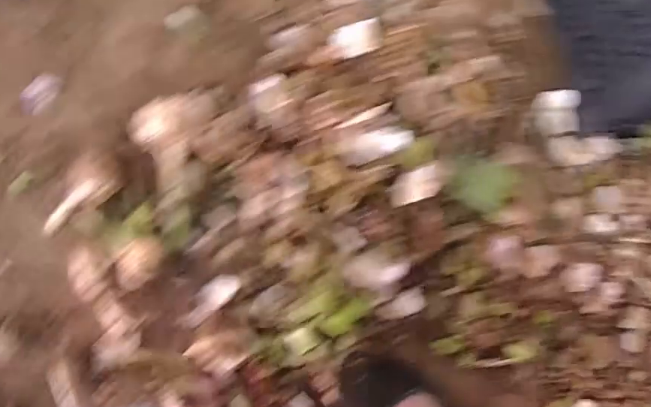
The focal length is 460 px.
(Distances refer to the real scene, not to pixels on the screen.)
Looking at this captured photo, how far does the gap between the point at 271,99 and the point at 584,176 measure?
1.256 feet

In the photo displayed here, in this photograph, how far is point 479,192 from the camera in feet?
1.568

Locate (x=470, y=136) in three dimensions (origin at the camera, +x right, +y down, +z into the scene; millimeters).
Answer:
(157, -72, 478)

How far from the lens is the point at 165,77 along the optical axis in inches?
18.56

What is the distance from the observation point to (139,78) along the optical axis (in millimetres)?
467

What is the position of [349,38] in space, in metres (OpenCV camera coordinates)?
(0.022, -0.167, 0.449)

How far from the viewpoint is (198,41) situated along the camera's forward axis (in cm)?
47.4

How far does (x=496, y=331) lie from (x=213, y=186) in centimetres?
35.0

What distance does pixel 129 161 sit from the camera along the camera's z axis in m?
0.451

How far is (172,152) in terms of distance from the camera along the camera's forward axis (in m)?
0.445

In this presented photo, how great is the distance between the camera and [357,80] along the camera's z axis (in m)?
0.448

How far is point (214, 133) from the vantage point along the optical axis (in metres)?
0.455

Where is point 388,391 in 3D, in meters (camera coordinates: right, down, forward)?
(0.060, 0.201, 0.460)

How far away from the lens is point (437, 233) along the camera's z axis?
0.476 m
